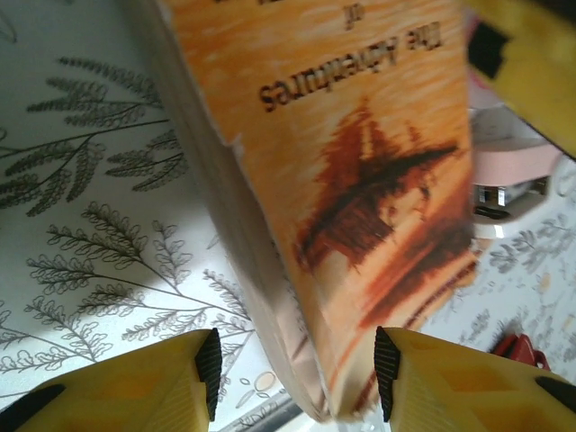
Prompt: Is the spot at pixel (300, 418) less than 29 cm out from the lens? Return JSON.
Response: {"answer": true}

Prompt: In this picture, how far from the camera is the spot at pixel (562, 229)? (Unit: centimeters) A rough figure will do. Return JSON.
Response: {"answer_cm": 24}

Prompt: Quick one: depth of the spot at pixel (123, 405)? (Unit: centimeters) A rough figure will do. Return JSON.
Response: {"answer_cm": 6}

